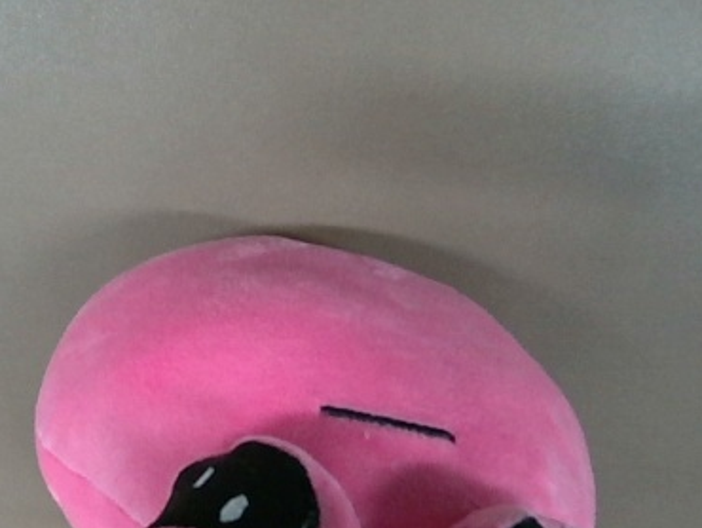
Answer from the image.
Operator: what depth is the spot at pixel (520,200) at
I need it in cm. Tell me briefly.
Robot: Looking through the camera, the spot at pixel (520,200) is about 30.3 cm away.
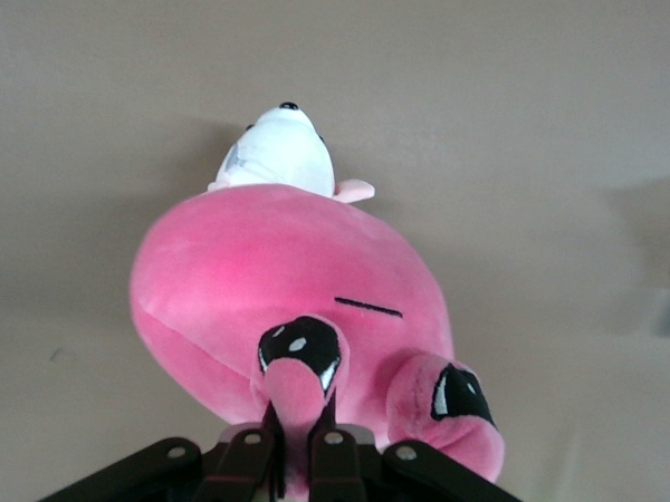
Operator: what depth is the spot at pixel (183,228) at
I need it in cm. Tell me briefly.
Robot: Looking through the camera, the spot at pixel (183,228) is about 20.5 cm away.
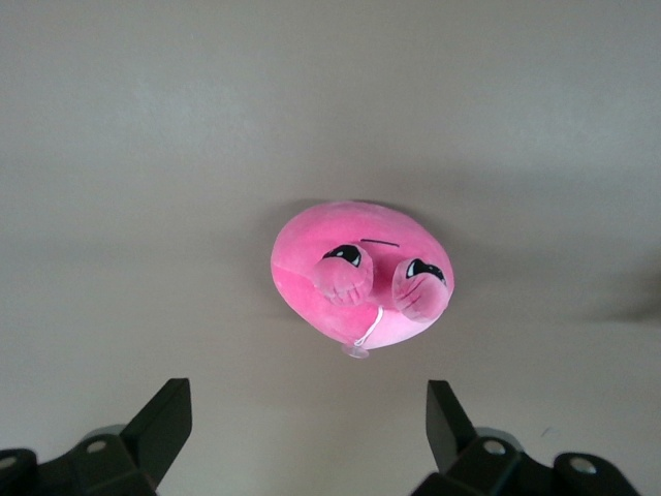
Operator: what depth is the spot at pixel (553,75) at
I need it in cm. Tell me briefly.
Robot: Looking through the camera, the spot at pixel (553,75) is about 44.4 cm away.
